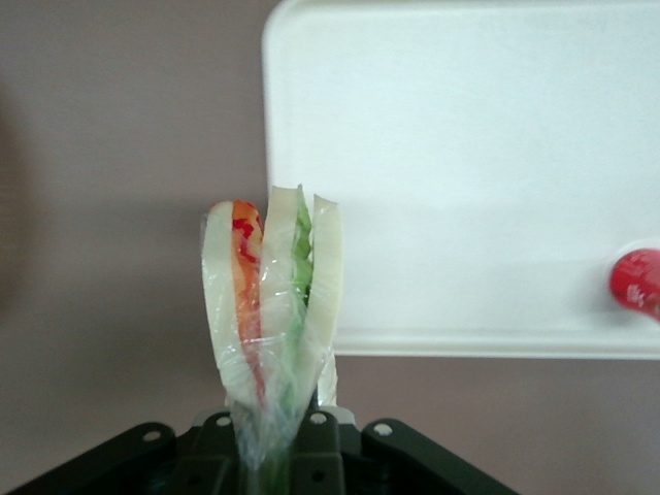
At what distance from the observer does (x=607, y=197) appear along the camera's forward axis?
0.980 feet

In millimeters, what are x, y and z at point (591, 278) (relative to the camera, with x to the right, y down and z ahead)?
(205, 21, 315)

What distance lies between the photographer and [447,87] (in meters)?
0.286

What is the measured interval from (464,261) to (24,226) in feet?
1.199

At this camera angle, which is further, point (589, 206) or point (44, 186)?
point (44, 186)

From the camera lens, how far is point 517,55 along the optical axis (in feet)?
0.913

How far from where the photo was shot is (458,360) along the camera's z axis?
339 mm

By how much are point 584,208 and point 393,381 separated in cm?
20.5

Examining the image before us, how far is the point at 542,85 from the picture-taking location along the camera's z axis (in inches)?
11.11

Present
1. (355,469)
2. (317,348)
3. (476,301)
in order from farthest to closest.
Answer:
(476,301) → (317,348) → (355,469)

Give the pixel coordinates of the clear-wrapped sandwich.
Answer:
(273,298)

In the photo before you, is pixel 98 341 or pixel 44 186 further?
pixel 98 341

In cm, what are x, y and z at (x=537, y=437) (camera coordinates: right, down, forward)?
(18.2, 16.4, 35.2)

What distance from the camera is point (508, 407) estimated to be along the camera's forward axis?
1.137 feet

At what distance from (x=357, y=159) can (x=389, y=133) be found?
30mm

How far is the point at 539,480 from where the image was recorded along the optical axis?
36.2 cm

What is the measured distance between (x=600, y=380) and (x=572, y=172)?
17.8 cm

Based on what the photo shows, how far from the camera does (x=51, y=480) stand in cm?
8.9

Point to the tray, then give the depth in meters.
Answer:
[464, 154], 0.297 meters
